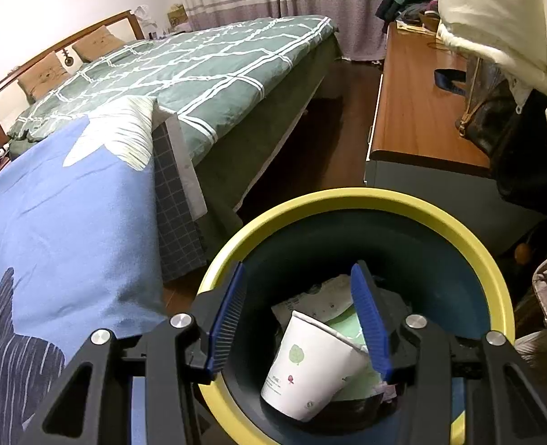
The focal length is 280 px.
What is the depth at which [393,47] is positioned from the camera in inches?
36.79

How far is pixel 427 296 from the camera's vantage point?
0.243 meters

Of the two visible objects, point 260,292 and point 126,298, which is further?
point 260,292

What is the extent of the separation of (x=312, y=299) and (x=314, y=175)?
1.220 meters

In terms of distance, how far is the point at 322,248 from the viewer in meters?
0.269

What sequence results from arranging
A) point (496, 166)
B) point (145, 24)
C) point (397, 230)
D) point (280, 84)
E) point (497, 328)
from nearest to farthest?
point (497, 328), point (397, 230), point (496, 166), point (280, 84), point (145, 24)

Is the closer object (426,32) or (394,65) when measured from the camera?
(394,65)

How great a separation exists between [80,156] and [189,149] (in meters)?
0.365

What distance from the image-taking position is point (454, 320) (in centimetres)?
20.2

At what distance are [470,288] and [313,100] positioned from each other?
2.107m

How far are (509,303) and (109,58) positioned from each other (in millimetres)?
2688

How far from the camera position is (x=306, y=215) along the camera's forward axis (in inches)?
9.68

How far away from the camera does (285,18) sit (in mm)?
1588

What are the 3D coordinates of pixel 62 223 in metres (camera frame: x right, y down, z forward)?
(-0.201, 0.006, 0.206)

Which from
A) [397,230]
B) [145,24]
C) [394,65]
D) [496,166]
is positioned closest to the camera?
[397,230]

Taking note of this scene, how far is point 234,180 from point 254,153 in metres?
0.153

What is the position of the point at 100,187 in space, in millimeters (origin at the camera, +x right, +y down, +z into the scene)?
(-170, -30, 231)

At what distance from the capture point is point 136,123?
1.003 feet

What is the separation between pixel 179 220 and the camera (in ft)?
1.765

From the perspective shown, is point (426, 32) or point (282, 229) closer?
point (282, 229)

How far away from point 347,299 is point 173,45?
7.154 ft

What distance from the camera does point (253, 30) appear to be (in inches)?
57.75

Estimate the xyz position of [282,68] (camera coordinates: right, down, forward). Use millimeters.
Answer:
(25, -598, 967)
